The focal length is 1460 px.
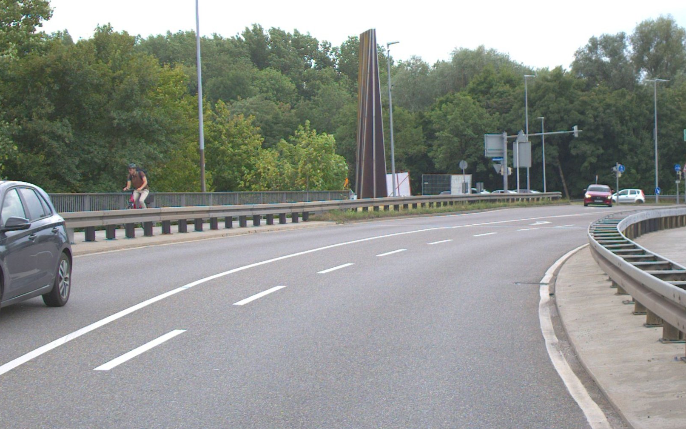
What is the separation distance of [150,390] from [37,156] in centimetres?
3525

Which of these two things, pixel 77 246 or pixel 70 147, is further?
pixel 70 147

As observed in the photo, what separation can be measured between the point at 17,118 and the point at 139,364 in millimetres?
34317

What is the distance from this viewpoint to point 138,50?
171ft

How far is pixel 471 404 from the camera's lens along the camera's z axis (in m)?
9.96

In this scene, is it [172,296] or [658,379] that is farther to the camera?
[172,296]

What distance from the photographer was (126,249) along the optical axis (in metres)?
27.5

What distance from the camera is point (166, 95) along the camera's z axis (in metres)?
47.0

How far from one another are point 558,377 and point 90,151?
119 ft

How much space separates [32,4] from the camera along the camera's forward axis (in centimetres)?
4882

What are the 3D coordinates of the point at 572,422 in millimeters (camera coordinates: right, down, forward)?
(1448, 1306, 9219)

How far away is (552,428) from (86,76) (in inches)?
1523

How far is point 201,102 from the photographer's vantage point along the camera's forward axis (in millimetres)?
50291

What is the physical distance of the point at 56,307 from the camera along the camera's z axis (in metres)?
16.2

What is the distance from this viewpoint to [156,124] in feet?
156

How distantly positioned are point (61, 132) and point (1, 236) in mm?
31356

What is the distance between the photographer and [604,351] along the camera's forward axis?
12.5 meters

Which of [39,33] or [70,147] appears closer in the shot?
[70,147]

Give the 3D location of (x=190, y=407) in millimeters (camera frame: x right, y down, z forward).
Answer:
(-1011, 1267, 9652)

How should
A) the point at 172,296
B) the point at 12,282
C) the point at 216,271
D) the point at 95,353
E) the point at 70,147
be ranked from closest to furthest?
the point at 95,353, the point at 12,282, the point at 172,296, the point at 216,271, the point at 70,147

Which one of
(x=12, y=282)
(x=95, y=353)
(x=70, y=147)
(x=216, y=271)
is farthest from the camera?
(x=70, y=147)

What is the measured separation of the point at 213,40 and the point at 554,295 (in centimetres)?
3067

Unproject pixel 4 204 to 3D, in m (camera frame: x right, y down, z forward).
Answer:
(-3.67, -0.10, 15.75)
